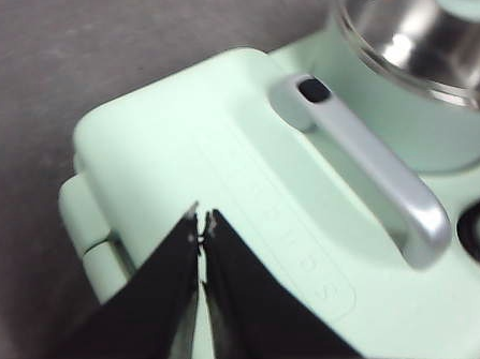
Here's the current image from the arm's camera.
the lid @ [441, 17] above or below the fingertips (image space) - above
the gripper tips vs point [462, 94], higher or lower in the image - lower
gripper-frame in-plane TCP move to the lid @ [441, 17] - 15.6 cm right, 1.5 cm up
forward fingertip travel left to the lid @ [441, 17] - 21.9 cm
